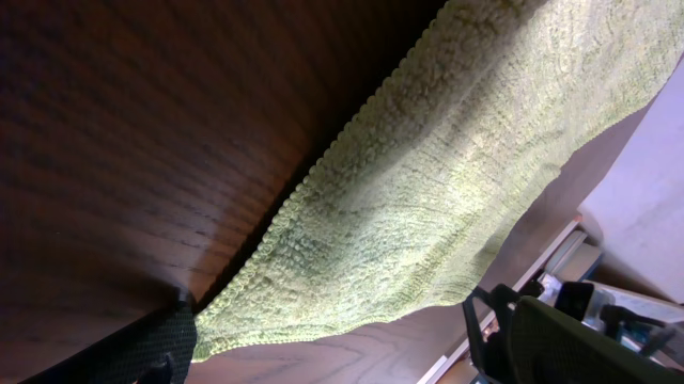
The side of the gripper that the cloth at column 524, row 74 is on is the right.
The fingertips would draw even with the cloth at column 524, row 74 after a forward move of 3 in.
